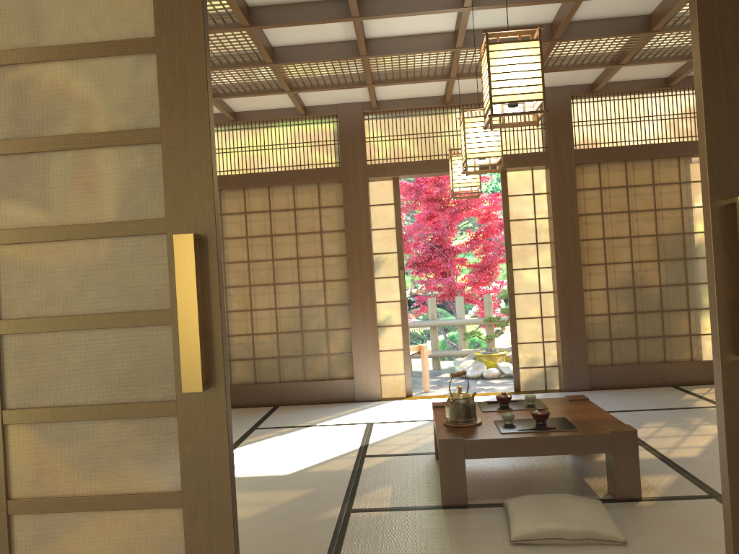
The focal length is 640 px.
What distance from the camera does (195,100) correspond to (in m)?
1.26

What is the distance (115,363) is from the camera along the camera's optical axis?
1272mm

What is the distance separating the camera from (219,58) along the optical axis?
488cm

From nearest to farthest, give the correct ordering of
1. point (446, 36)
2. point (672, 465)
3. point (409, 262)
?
point (672, 465) → point (446, 36) → point (409, 262)

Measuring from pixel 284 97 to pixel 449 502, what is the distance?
4.21 meters

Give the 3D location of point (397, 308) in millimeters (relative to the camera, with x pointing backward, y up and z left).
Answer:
(-6564, -322, -285)

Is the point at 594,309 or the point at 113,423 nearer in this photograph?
the point at 113,423

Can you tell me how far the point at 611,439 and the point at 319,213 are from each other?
399cm

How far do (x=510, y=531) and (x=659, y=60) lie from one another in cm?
435

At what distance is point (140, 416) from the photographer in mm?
1263

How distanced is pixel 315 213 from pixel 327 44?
78.3 inches

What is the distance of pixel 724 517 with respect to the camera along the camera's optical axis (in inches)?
47.5

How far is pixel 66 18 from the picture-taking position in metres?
1.28

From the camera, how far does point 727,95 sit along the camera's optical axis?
46.9 inches

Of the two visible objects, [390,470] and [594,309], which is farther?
[594,309]

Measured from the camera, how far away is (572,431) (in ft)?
10.9

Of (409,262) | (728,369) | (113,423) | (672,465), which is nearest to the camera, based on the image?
(728,369)

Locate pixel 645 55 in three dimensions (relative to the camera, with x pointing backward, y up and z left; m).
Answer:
(-5.44, 1.88, -2.35)

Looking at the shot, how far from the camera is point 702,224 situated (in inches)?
247

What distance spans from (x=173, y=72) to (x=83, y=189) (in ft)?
0.97

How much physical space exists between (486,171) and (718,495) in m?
2.12

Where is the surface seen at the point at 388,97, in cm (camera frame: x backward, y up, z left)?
(-632, 177, -19)

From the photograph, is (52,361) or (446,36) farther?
(446,36)
